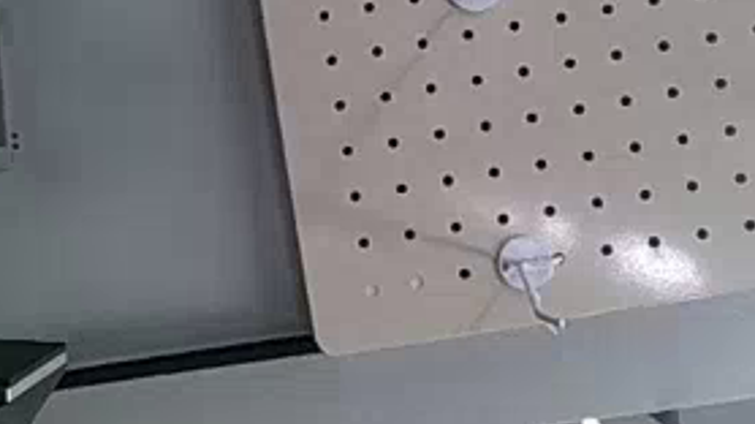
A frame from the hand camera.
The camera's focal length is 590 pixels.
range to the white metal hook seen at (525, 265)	35 centimeters
